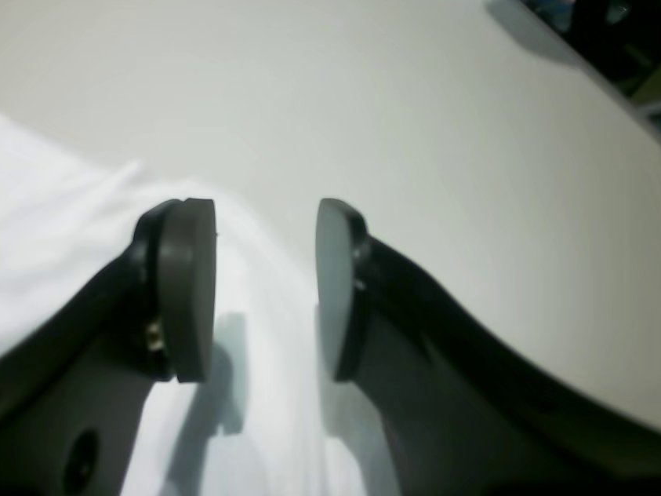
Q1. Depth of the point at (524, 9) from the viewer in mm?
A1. 329 mm

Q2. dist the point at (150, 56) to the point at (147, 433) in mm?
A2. 207 mm

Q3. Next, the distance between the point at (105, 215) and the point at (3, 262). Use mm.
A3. 47 mm

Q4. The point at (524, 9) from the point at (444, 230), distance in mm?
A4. 214 mm

